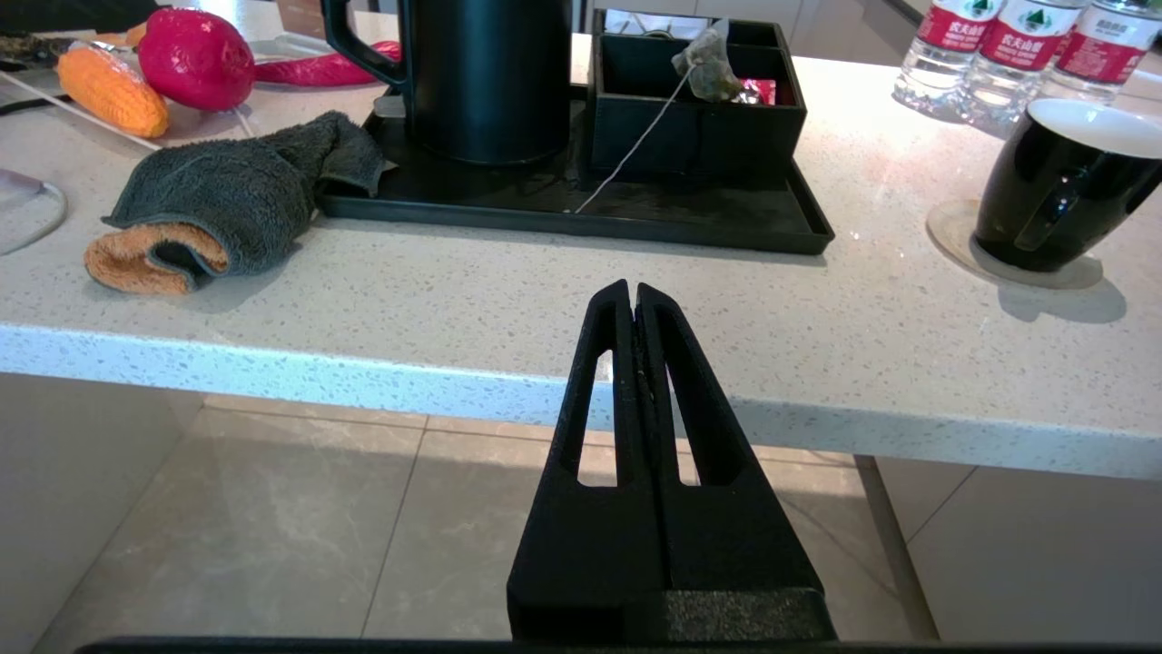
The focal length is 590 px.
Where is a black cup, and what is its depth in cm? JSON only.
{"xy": [1063, 181], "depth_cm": 36.9}
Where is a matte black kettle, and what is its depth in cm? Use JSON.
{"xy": [489, 76], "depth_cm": 42.4}
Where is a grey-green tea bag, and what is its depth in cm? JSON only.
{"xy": [709, 67], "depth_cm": 42.8}
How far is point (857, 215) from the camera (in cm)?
45.8
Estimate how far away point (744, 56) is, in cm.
51.2
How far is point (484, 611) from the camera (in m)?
1.067
